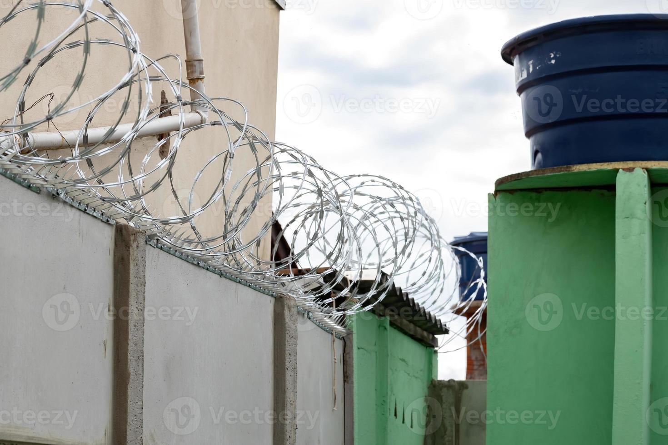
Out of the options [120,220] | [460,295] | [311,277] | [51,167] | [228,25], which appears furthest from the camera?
[460,295]

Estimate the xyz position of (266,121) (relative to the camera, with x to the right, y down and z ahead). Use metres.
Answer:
(-0.62, -0.93, 7.82)

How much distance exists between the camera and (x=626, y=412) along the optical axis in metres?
4.86

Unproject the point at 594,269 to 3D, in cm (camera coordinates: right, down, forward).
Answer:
(176, 32, 572)

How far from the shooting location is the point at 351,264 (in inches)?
207

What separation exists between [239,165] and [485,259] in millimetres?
8372

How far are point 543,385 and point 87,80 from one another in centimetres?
352

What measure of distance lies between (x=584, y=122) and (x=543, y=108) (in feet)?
1.12

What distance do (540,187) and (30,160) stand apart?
3.86 meters

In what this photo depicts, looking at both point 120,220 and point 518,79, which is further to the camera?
point 518,79

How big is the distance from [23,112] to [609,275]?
3.97 metres

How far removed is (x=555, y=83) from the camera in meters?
5.73

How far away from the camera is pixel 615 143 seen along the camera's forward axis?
5.54m

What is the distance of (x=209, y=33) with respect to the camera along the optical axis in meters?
6.68

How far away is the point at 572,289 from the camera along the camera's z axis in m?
5.76

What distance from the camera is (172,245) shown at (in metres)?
3.95

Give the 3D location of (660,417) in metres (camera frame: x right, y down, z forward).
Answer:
(2.00, 1.20, 5.21)

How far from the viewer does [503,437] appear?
567 cm

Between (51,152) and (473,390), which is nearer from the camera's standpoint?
(51,152)

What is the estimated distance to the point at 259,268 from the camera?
527cm

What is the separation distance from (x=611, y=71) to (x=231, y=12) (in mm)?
3208

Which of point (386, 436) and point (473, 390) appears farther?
point (473, 390)

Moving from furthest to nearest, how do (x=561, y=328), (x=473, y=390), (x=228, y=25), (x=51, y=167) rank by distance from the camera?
1. (x=473, y=390)
2. (x=228, y=25)
3. (x=561, y=328)
4. (x=51, y=167)
